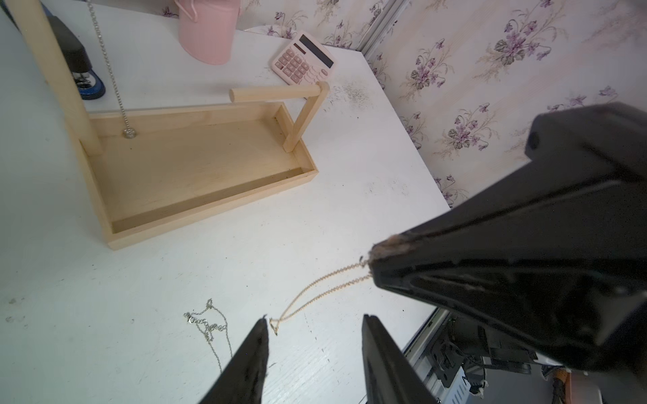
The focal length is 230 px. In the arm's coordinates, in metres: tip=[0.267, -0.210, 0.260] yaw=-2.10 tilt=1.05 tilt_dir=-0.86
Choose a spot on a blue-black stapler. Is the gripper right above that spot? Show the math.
Blue-black stapler: pixel (81, 66)
Spot straight below the gripper: (221, 329)
Offset right in the image ≈ -0.225 m
Offset up in the image ≈ 0.267 m
Image right, in the arm's axes = (cos(yaw), sin(yaw)) = (cos(-2.10), sin(-2.10)) = (-0.505, -0.863)
Image up, in the arm's axes = (-sin(yaw), cos(yaw)) = (0.863, -0.505)
Move = offset right × image right + offset up × image up = -0.225 × (-0.505, -0.863) + 0.267 × (0.863, -0.505) = (0.344, 0.059) m
Goal = tip + move = (0.267, -0.210) + (0.344, 0.059) = (0.611, -0.151) m
Length of the move = √(0.344² + 0.059²) = 0.349 m
Lined up (within 0.02 m)? 0.349 ≥ 0.02, so no
